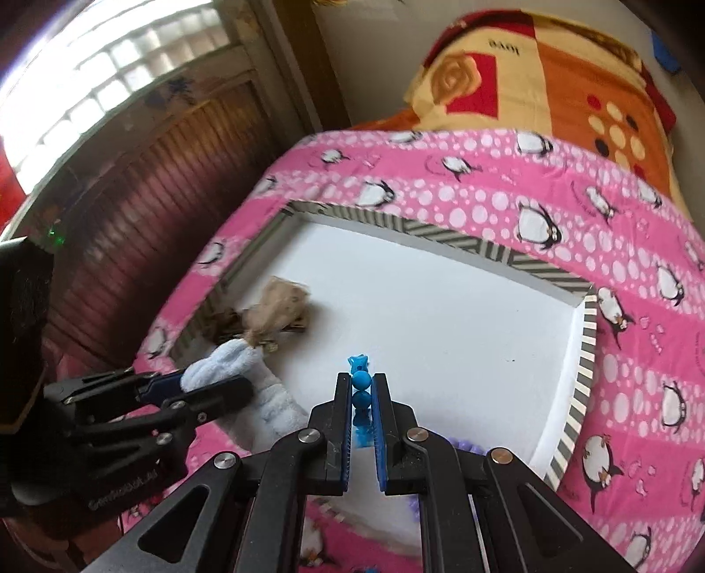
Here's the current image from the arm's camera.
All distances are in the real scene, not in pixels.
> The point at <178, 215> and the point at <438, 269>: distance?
approx 45.8 cm
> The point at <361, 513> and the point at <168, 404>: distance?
approx 14.3 cm
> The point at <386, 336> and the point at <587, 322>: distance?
approx 16.7 cm
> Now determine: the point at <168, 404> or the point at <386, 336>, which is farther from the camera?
the point at <386, 336>
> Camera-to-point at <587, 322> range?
Approximately 15.1 cm.
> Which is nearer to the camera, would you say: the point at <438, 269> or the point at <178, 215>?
The point at <438, 269> is in front.
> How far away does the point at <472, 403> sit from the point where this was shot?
I'd say 17.4 cm.
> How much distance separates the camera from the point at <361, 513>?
The camera is 15.1 cm from the point at <361, 513>.
